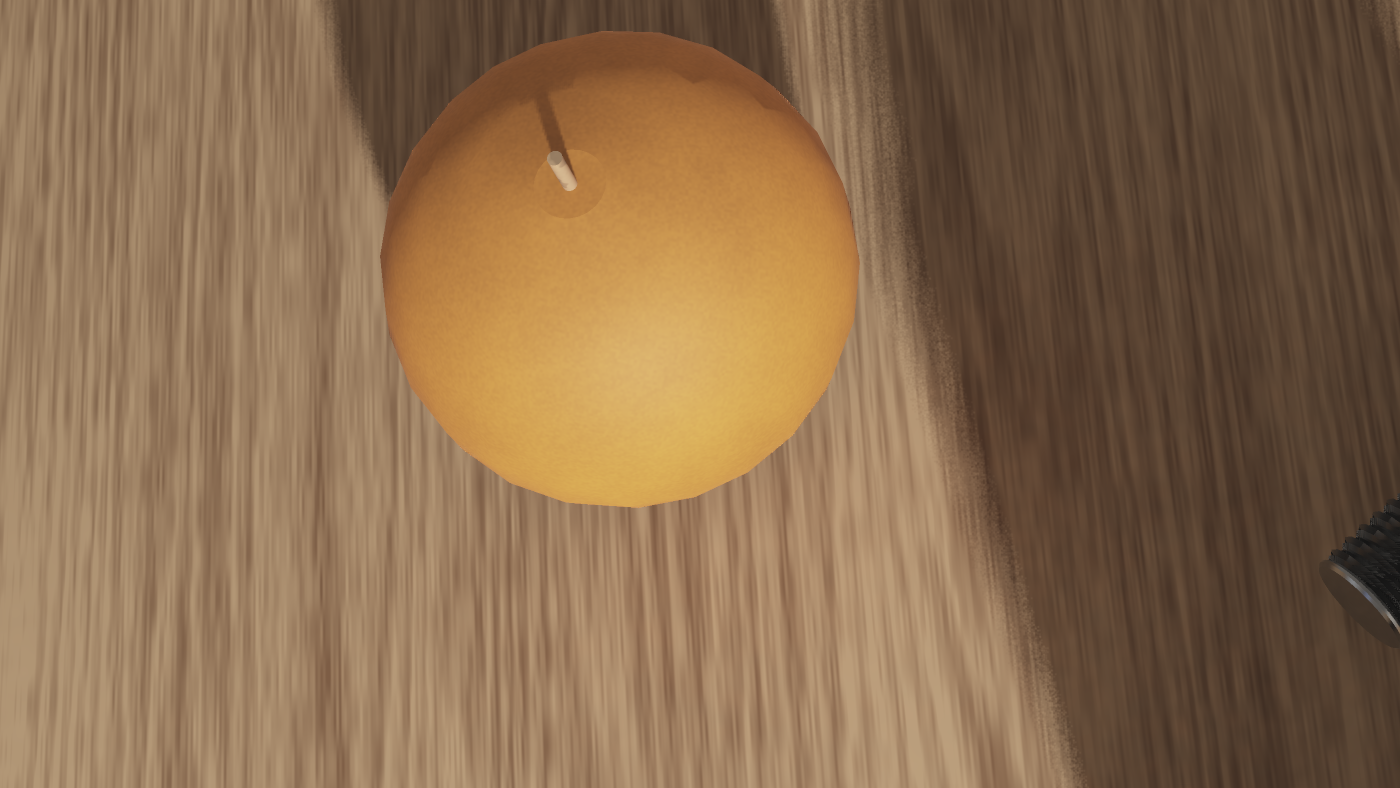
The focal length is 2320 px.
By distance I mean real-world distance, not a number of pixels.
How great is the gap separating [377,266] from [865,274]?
98 millimetres

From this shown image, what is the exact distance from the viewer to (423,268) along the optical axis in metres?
0.384

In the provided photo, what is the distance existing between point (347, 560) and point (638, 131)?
116 mm

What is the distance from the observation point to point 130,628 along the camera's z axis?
0.448 m

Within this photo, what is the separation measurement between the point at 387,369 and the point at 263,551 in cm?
4.3

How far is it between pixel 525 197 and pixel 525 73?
0.026m

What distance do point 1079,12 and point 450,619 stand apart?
16.9cm

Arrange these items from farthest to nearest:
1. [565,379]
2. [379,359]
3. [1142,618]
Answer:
[379,359] → [1142,618] → [565,379]

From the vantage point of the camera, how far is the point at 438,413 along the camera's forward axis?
1.303 ft

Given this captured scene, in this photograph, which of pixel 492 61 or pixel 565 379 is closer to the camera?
pixel 565 379

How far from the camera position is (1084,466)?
424 mm

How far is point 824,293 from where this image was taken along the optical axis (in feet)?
1.271

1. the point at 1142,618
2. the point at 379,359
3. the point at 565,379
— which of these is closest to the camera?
the point at 565,379

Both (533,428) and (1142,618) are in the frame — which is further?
(1142,618)

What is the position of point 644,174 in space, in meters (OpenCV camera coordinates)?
(-0.009, -0.035, 0.373)

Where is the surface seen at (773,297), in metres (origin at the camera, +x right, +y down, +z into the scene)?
(0.012, -0.016, 0.378)

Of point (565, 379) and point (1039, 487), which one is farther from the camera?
point (1039, 487)

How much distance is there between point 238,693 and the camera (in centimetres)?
43.9

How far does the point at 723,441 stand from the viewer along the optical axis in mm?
387

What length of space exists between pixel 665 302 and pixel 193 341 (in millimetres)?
134

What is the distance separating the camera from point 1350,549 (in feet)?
1.279

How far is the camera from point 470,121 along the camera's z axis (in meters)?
0.388

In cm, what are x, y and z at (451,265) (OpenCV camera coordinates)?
(-4.1, -2.1, 37.9)
